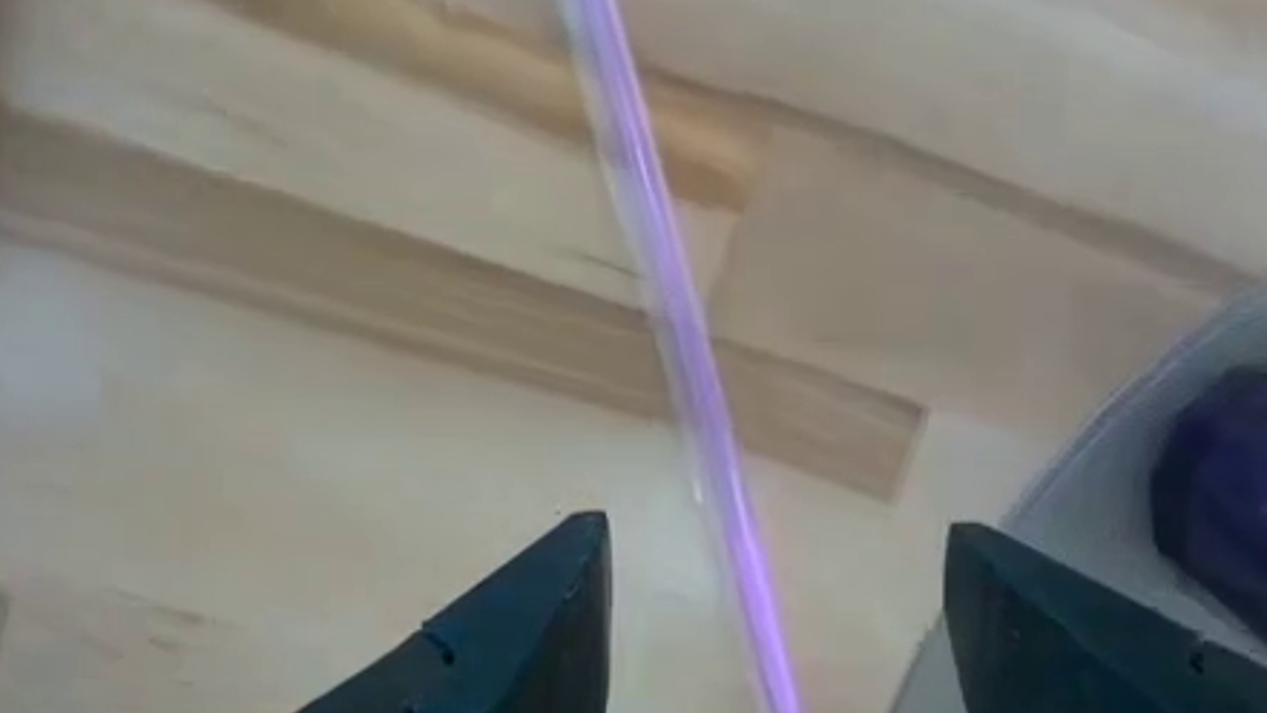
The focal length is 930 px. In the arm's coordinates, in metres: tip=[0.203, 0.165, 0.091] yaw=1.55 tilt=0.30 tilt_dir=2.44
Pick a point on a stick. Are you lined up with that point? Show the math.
Stick: pixel (679, 332)
Spot straight below the gripper: (681, 442)
Error right in the image ≈ 0.000 m
Error up in the image ≈ 0.023 m
Image right, in the arm's axes = (cos(yaw), sin(yaw)) = (cos(1.55), sin(1.55)) = (0.021, 1.000)
Image up, in the arm's axes = (-sin(yaw), cos(yaw)) = (-1.000, 0.021)
Move = error right × image right + error up × image up = 0.000 × (0.021, 1.000) + 0.023 × (-1.000, 0.021) = (-0.023, 0.000) m
New position = tip + move = (0.203, 0.165) + (-0.023, 0.000) = (0.180, 0.165) m
Distance to move = √((-0.023)² + 0.000²) = 0.023 m
Lined up (within 0.02 m)? 0.023 ≥ 0.02, so no
